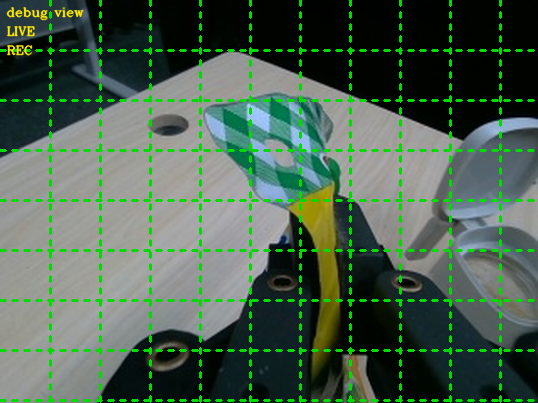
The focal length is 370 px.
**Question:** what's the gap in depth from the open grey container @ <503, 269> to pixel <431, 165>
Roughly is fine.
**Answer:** Roughly 21 cm

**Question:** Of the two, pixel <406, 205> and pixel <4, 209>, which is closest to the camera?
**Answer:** Pixel <4, 209>

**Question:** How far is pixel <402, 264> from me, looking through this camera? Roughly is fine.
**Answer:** Roughly 35 cm

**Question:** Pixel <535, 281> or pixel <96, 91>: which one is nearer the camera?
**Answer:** Pixel <535, 281>

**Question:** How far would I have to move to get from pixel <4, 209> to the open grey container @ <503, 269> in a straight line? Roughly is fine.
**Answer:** Roughly 44 cm

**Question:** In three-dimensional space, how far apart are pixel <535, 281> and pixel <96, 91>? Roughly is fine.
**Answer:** Roughly 184 cm

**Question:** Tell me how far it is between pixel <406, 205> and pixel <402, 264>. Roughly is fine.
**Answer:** Roughly 9 cm

